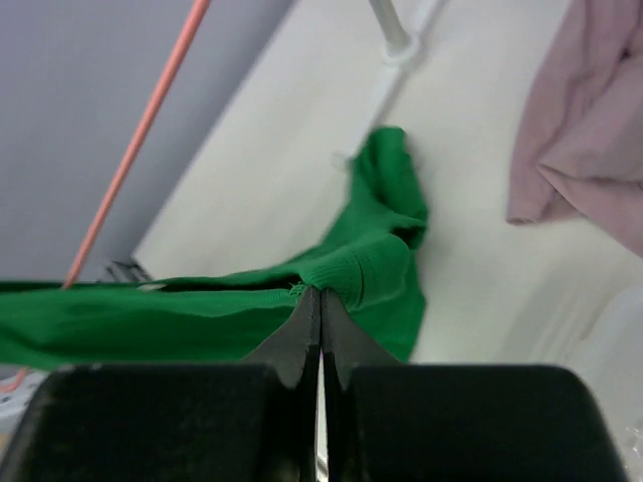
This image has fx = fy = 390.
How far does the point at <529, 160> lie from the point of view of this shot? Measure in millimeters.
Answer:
387
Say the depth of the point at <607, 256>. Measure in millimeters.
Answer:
347
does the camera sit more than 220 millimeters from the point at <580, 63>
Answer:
yes
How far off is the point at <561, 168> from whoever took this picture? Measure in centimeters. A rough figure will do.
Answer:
35
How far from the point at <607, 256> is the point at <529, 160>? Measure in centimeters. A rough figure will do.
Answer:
11
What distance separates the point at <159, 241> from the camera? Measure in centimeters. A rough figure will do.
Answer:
70
